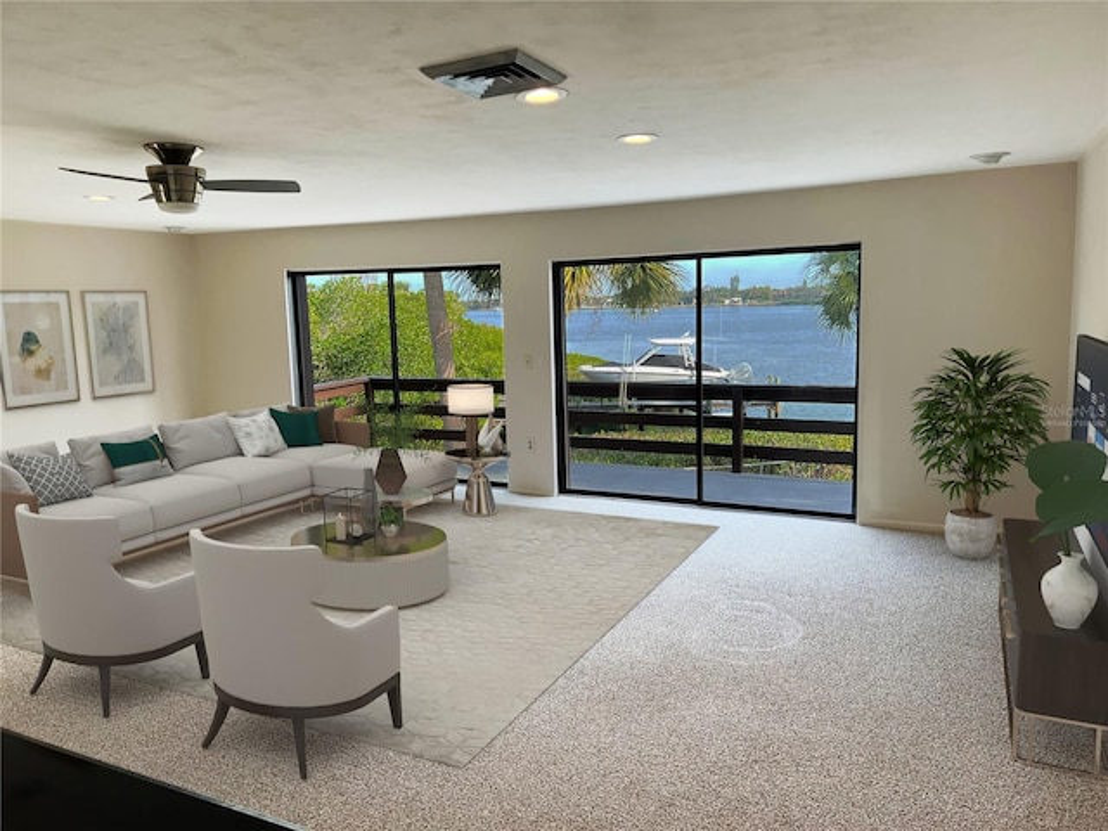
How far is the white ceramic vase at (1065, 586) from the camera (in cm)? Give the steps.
Opposite edges: (1074, 552), (1073, 630)
Real span ≈ 28.1 cm
Span in the image = √((1074 − 1073)² + (630 − 552)²) = 78 px
Focal length ≈ 810 px
Depth = focal length × real span ÷ span in the image = 810 × 28.1 ÷ 78 = 291.8 cm
